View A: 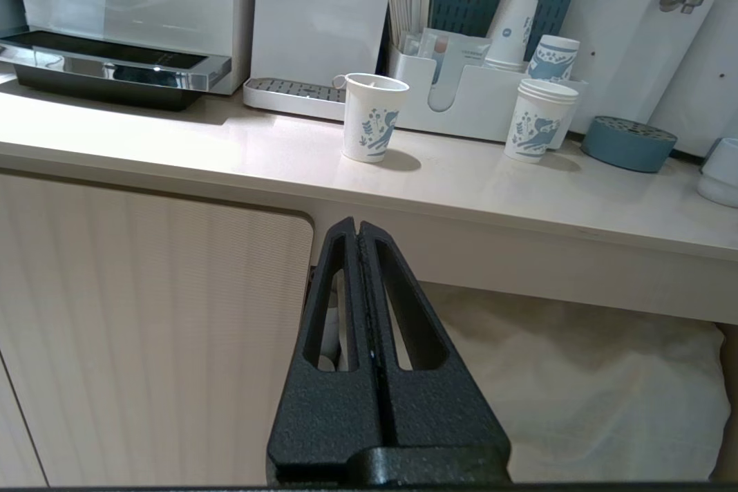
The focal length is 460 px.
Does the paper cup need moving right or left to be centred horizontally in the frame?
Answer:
left
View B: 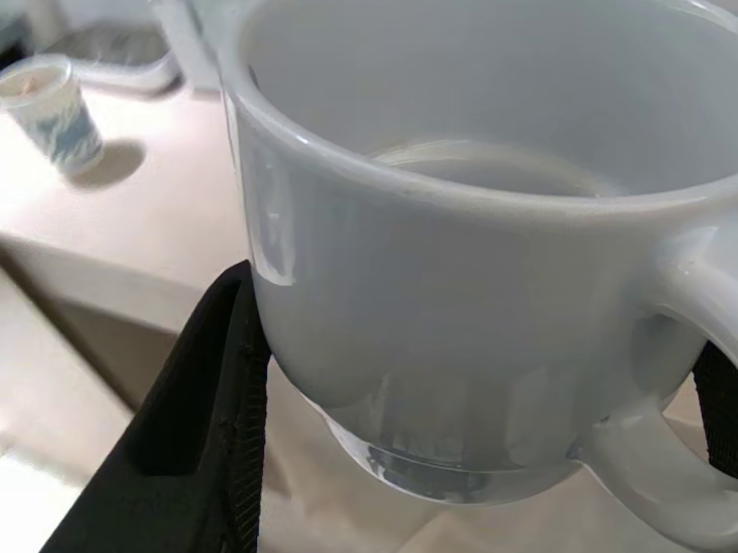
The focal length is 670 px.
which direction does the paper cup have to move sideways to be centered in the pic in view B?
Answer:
right
